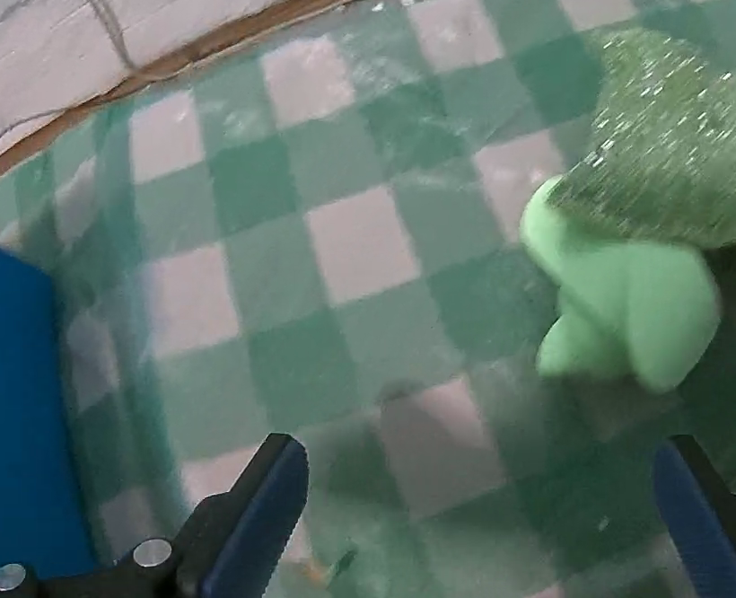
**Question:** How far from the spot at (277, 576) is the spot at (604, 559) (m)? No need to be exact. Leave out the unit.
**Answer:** 0.09

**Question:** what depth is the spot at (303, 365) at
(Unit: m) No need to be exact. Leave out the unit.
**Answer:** 0.17

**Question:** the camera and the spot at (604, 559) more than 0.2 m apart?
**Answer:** No

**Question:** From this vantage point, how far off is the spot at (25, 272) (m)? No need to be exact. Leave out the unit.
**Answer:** 0.20

